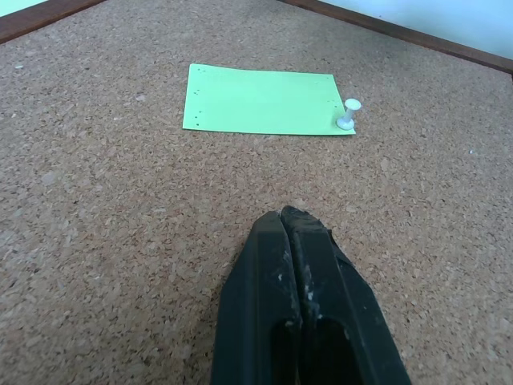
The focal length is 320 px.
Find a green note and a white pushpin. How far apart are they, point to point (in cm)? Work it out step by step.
Green note: pixel (227, 99), depth ~ 14.8 cm
White pushpin: pixel (346, 123), depth ~ 14.4 cm
Offset in the image plane ~ 5.6 cm
Depth offset = 14.8 - 14.4 = 0.4 cm
Total distance = sqrt(offset in the image plane**2 + depth offset**2) = sqrt(5.6**2 + 0.4**2) = 5.6 cm
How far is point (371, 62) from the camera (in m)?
0.195
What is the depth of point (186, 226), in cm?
10.3
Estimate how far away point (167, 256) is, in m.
0.096
